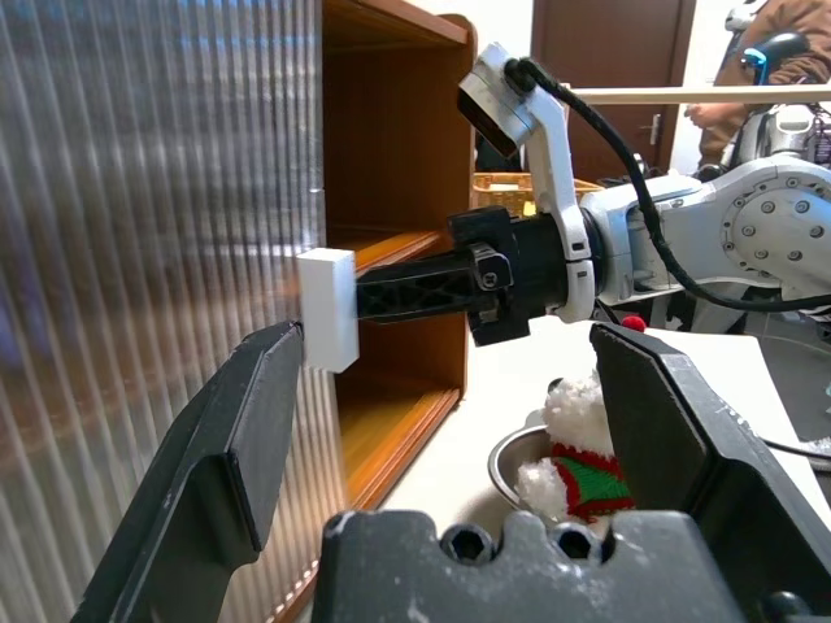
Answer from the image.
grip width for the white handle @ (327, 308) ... 23 mm.
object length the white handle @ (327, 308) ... 53 mm.
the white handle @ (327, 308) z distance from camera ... 213 mm.
